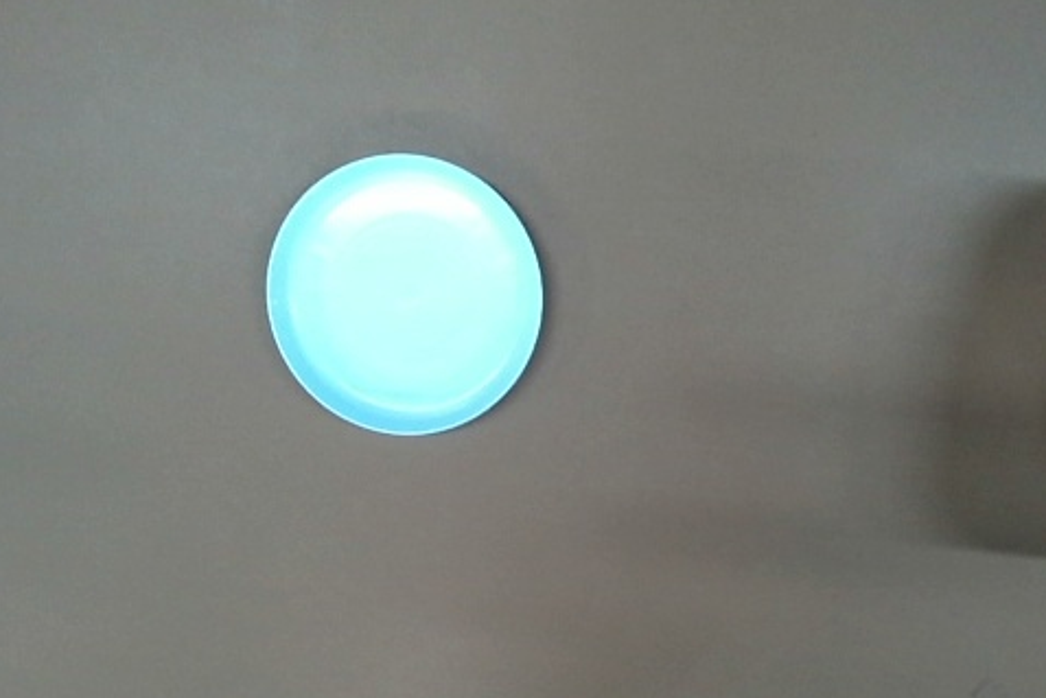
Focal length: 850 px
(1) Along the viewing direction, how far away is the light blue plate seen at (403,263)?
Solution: Around 57.4 centimetres.
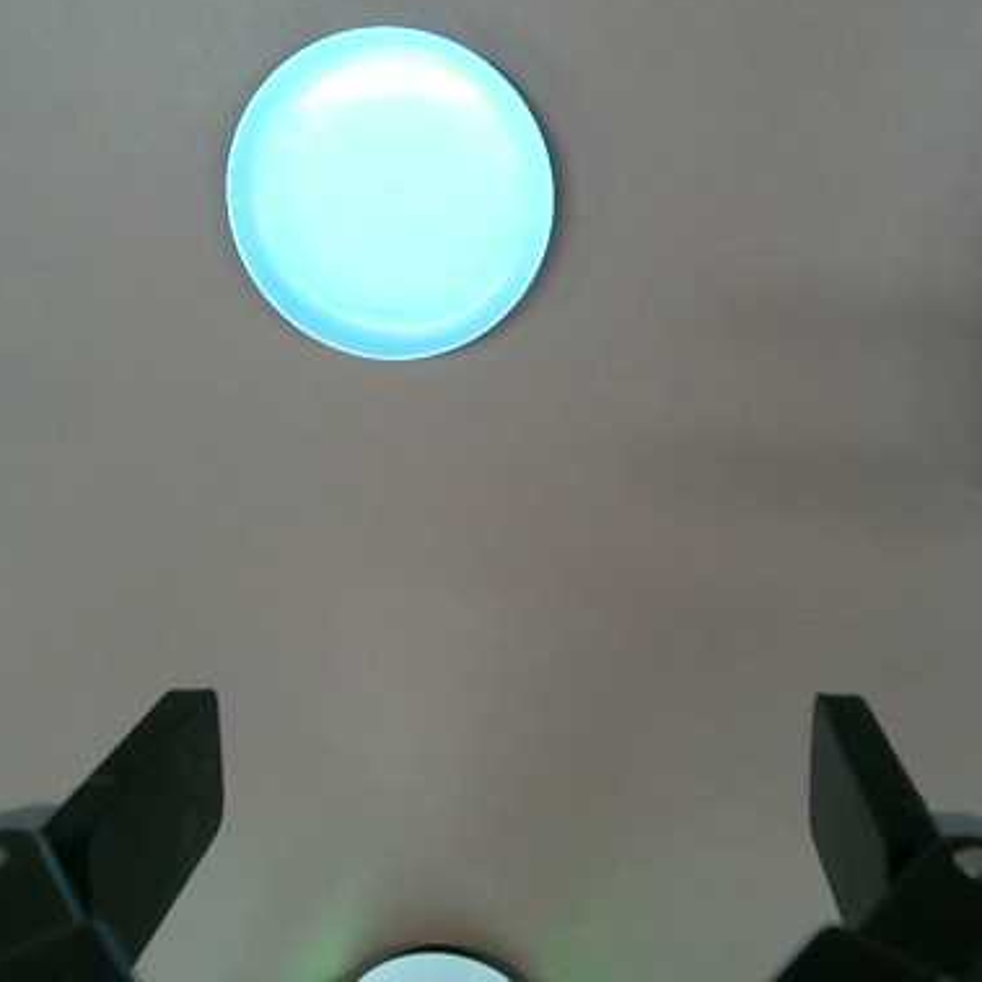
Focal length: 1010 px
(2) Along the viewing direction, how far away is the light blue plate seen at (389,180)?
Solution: Around 57.6 centimetres.
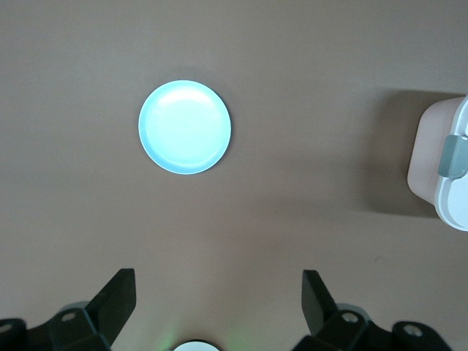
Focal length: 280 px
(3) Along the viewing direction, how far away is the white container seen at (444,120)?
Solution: Around 47.0 centimetres.
